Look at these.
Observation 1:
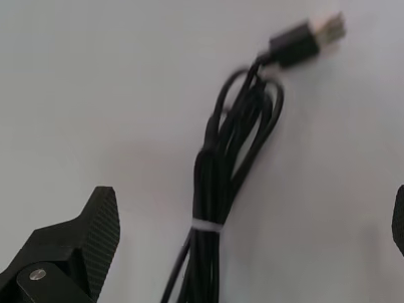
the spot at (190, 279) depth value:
165 mm.
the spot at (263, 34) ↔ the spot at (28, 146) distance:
117 mm.
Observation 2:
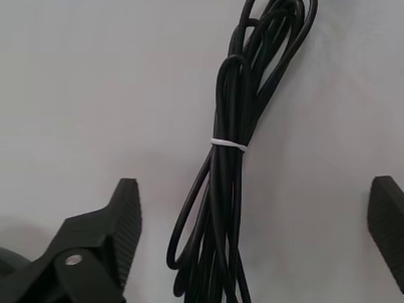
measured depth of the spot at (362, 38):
159 mm.
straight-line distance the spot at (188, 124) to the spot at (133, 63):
34 mm.
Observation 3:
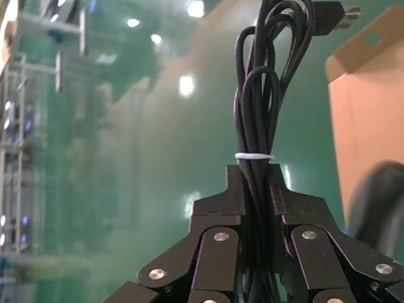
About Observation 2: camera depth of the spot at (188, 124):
174 mm.
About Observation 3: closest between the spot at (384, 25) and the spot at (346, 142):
The spot at (384, 25).
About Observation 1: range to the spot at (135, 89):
195 mm.
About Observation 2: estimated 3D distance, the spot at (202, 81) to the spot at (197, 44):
15 mm.
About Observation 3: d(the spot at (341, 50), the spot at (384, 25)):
61 mm.
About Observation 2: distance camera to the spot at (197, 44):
175 mm.
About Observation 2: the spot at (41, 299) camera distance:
104 mm.
